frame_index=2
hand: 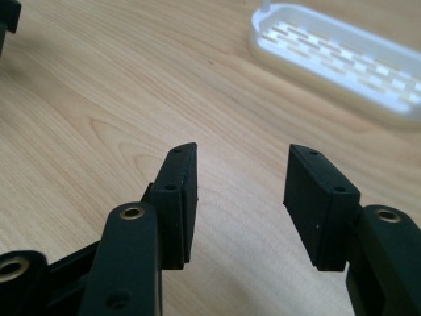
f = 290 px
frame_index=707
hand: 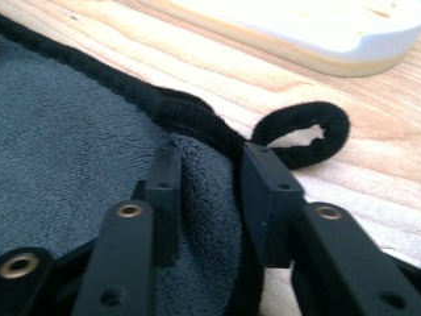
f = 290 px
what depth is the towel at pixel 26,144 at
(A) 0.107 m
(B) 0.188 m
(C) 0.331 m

(A)

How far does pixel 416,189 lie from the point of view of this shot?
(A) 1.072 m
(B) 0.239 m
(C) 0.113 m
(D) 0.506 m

(C)

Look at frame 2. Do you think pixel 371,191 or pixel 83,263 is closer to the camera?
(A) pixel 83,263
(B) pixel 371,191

(A)

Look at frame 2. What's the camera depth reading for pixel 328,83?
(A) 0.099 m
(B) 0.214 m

(B)

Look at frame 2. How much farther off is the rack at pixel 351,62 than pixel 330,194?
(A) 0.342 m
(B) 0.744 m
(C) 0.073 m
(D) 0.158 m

(D)

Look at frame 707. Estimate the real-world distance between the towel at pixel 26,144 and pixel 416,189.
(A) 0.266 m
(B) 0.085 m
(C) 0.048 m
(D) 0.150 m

(D)

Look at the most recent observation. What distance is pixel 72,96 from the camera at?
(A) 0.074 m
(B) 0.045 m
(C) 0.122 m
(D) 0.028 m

(C)

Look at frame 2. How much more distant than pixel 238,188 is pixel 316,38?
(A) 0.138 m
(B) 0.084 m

(B)

